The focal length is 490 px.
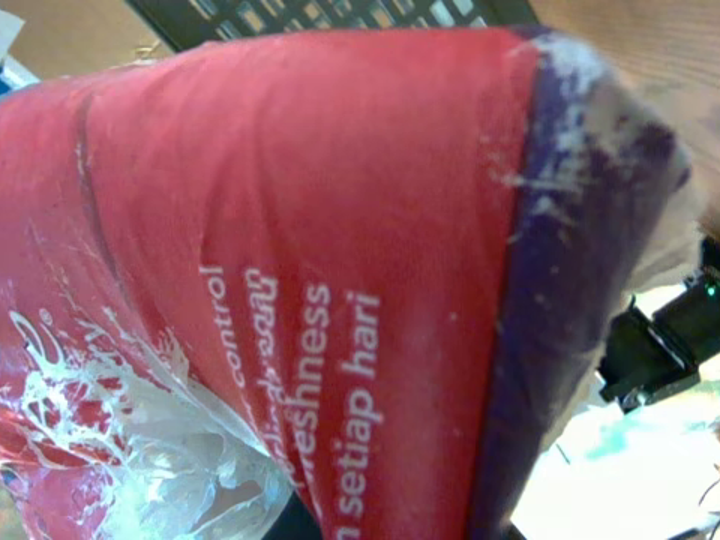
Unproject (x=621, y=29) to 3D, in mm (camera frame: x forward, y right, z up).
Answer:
(349, 193, 177)

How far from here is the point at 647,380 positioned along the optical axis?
0.449 meters

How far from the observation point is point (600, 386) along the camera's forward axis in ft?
1.505

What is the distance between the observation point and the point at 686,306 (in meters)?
0.463

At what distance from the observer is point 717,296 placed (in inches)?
17.56

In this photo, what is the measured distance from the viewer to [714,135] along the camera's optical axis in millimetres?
335

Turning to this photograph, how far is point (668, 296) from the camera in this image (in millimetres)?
498

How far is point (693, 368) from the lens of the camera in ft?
1.481

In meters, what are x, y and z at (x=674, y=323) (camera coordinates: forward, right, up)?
(0.463, 0.307, -0.052)

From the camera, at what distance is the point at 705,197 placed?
41.4 cm

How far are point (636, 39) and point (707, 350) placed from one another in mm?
295

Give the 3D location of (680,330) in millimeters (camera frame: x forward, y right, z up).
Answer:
(458, 310, -59)

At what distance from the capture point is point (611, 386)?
453mm
